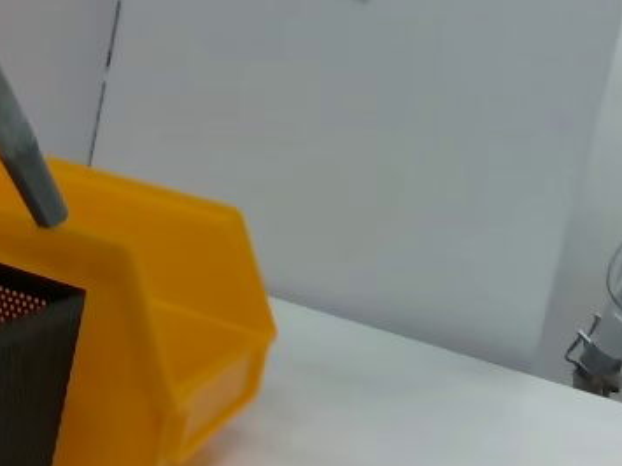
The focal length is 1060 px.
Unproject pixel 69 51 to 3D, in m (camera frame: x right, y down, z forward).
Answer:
(-0.194, -0.145, 0.841)

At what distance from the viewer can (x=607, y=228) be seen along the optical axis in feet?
8.692

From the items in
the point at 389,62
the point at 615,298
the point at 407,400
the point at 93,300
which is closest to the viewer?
the point at 93,300

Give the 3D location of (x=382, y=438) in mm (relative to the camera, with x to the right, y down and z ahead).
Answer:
(41, 120, 633)

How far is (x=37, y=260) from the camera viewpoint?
1.482 ft

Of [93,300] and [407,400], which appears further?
[407,400]

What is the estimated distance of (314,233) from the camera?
0.885m

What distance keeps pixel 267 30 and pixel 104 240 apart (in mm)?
468

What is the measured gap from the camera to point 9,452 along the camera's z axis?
1.234 feet

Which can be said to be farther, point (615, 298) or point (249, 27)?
point (615, 298)

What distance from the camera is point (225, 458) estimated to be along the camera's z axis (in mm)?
555

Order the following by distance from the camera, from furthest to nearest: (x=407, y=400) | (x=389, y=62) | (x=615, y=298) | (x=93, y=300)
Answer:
(x=615, y=298), (x=389, y=62), (x=407, y=400), (x=93, y=300)

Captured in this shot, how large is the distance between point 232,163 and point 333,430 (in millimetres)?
325

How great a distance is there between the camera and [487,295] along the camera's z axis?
33.92 inches

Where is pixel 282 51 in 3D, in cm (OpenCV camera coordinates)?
(-2.3, -14.9, 86.8)

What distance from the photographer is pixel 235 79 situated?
34.66 inches

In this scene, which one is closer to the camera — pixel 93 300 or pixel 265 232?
pixel 93 300

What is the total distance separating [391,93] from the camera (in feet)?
2.803

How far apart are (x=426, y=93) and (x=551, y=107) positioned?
0.095m

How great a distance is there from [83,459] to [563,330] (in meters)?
2.356

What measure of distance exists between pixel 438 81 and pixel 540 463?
32.3cm

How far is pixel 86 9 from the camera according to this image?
0.851 metres

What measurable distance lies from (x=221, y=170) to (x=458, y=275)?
0.213 meters
